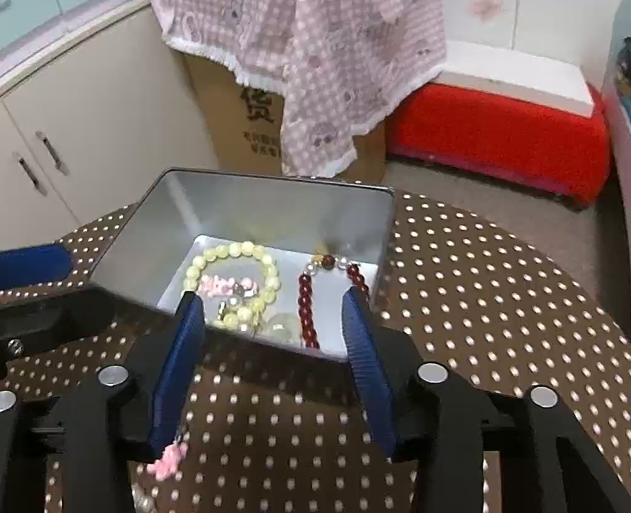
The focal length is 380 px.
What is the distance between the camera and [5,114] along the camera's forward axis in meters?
0.545

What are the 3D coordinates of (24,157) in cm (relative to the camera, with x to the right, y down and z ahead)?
(-60.8, -19.4, 61.7)

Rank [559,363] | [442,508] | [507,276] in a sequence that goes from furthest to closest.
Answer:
[507,276] → [559,363] → [442,508]

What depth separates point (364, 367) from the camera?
0.097 metres

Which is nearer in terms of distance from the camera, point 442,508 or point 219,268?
point 442,508

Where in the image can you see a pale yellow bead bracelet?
(232, 257)

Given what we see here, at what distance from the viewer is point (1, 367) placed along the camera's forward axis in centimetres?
8.1

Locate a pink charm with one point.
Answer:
(167,459)

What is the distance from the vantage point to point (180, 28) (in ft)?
2.540

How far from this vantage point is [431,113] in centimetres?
111.3

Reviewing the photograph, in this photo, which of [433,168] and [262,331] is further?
[433,168]

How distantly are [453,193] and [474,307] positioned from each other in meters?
1.128

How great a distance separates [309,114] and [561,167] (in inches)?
33.77

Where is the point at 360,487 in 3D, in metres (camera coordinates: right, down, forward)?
(0.025, 0.113, 0.163)

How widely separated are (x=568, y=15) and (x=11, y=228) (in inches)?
68.42

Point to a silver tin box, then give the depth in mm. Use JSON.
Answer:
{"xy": [214, 197], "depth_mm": 232}

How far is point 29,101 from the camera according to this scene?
0.583m

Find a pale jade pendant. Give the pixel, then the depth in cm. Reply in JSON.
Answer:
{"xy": [282, 325], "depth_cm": 22.2}

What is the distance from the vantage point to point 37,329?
0.091 metres

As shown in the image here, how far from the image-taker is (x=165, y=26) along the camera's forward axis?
0.759m

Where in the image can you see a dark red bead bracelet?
[307,300]
